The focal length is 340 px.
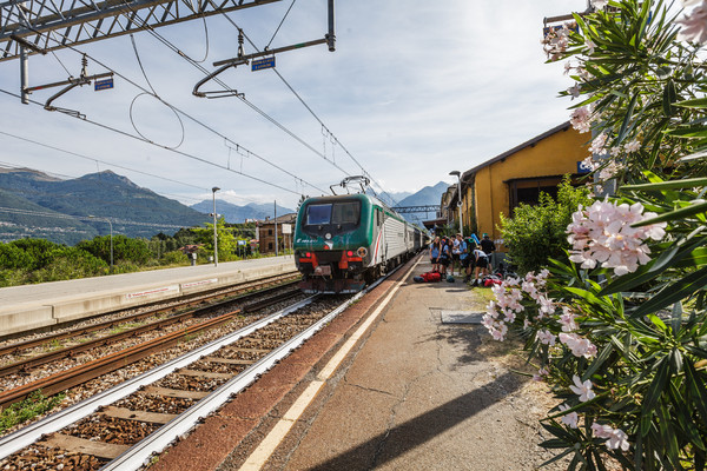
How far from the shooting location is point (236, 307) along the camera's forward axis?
30.2 ft

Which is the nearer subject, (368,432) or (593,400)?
(593,400)

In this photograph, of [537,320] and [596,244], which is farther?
[537,320]

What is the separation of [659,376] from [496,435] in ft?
6.16

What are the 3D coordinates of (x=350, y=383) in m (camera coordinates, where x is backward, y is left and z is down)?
(-3.68, 0.03, 1.58)

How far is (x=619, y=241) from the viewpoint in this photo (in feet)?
3.17

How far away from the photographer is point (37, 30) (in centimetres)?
763

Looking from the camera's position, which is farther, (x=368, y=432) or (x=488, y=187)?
(x=488, y=187)

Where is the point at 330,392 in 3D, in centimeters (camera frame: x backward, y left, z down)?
(-348, 23, 159)

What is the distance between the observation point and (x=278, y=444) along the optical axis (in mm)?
2611

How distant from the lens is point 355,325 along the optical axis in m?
6.12

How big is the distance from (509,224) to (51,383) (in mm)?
8200

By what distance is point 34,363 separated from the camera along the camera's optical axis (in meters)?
5.22

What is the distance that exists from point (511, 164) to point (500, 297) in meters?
15.1

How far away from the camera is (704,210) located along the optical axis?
0.72 m

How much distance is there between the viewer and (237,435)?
274 cm

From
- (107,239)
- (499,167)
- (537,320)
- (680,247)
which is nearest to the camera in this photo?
(680,247)

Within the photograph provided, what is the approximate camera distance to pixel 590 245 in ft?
3.32

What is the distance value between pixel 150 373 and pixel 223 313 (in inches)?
174

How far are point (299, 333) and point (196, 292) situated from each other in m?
9.19

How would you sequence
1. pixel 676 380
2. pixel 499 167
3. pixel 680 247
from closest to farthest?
pixel 680 247 → pixel 676 380 → pixel 499 167

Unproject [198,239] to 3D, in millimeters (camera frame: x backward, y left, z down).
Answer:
(-54438, 24484, 652)

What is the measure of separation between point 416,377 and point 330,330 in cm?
235
